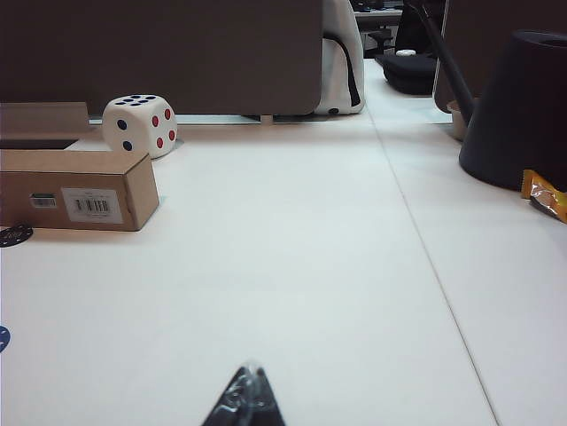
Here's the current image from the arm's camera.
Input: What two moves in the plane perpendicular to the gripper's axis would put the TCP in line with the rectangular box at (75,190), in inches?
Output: Aligning the claw with the rectangular box at (75,190) in the end effector's frame takes 8.6 in left and 4.7 in down.
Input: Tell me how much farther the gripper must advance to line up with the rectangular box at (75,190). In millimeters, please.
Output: Measured along the approach axis, the fingertips are short of the rectangular box at (75,190) by 304 mm.
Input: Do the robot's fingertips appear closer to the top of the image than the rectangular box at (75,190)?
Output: No.
